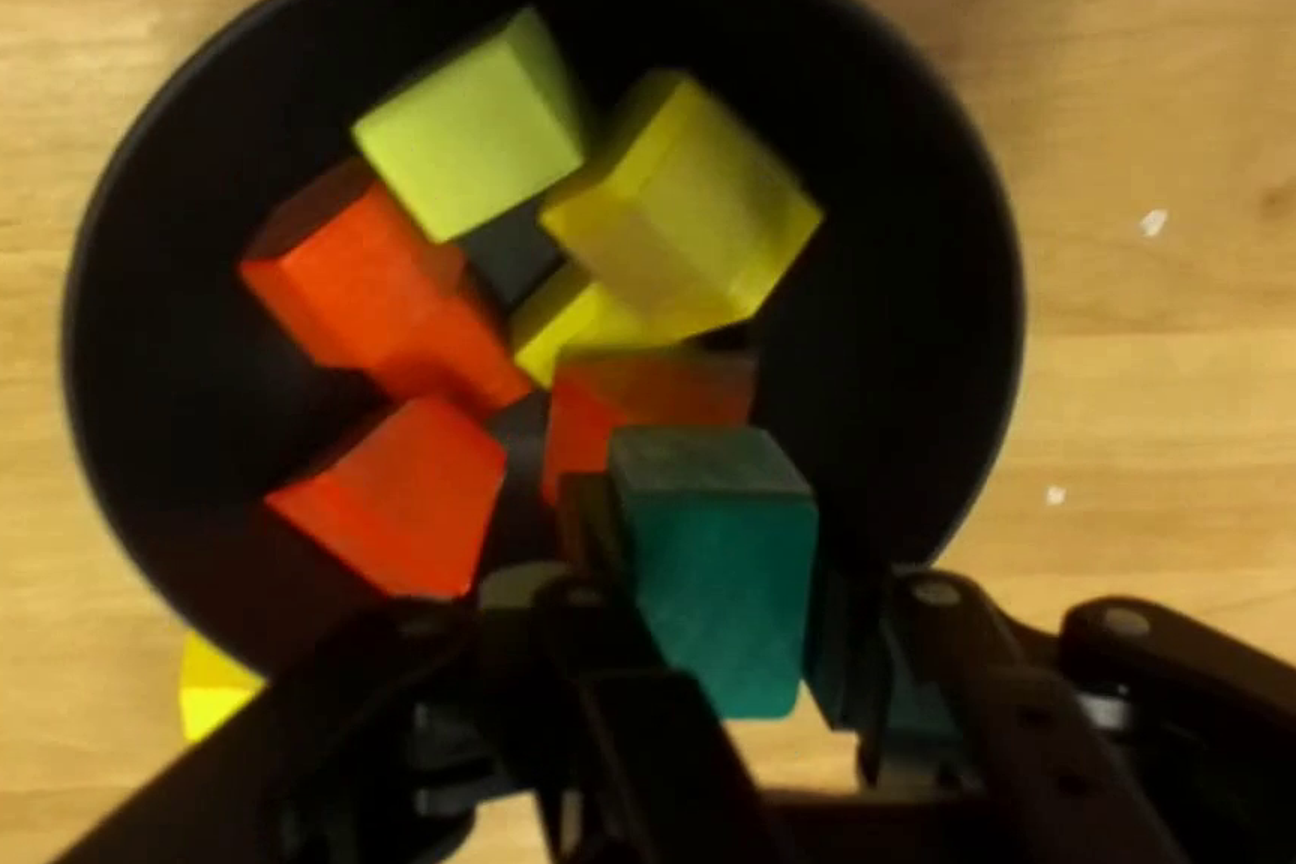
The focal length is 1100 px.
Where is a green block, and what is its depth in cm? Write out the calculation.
Location: (470, 138)
Edges: (393, 192), (570, 76)
Span in the image = √((570 - 393)² + (192 - 76)²) = 212 px
Real span ≈ 3.9 cm
Depth = focal length · real span / span in the image = 1100 · 3.9 / 212 = 20.2 cm
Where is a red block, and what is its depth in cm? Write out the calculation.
Location: (390, 506)
Edges: (350, 566), (465, 414)
Span in the image = √((465 - 350)² + (566 - 414)²) = 191 px
Real span ≈ 4.2 cm
Depth = focal length · real span / span in the image = 1100 · 4.2 / 191 = 24.2 cm
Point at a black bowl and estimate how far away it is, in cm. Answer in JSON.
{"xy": [203, 408], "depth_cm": 23.1}
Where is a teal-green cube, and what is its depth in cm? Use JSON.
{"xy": [717, 498], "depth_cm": 14.4}
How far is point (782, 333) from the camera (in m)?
0.25
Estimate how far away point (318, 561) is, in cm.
25.7
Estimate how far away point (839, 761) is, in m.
0.35
